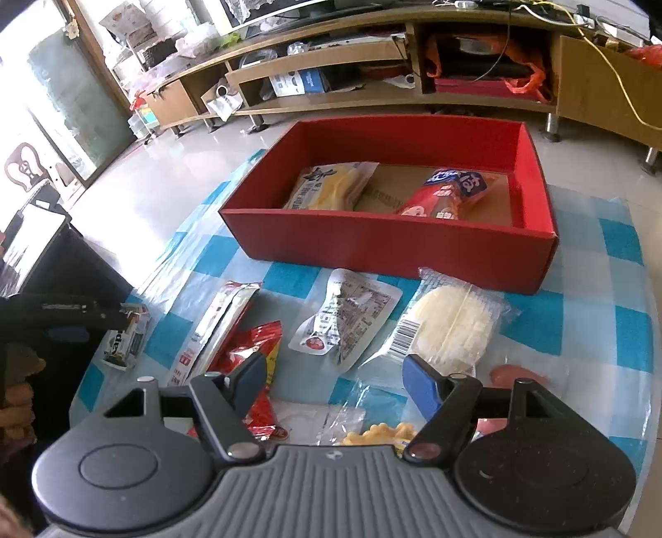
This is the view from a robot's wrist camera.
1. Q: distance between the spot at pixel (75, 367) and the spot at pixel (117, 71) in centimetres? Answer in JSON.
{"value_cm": 219.9}
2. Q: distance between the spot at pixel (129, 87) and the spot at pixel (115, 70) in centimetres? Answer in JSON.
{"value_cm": 20.8}
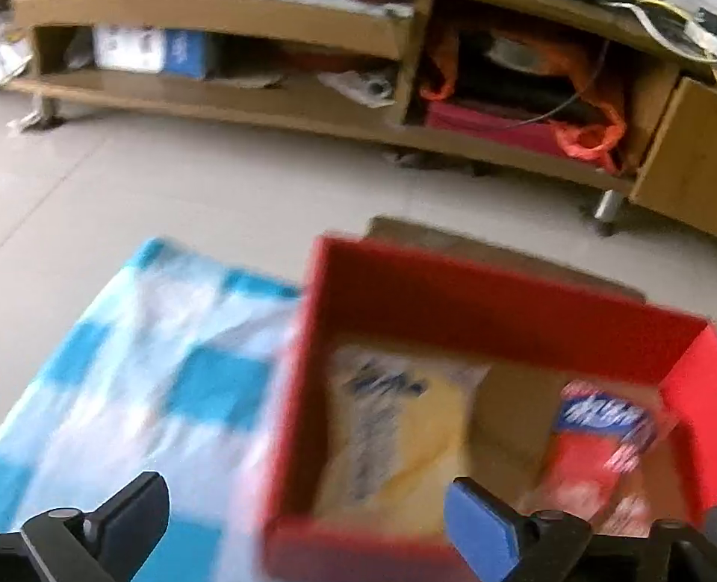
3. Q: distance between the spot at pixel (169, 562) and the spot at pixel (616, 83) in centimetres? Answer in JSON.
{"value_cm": 99.1}
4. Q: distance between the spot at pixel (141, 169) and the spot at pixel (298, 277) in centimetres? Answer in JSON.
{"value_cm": 37.9}
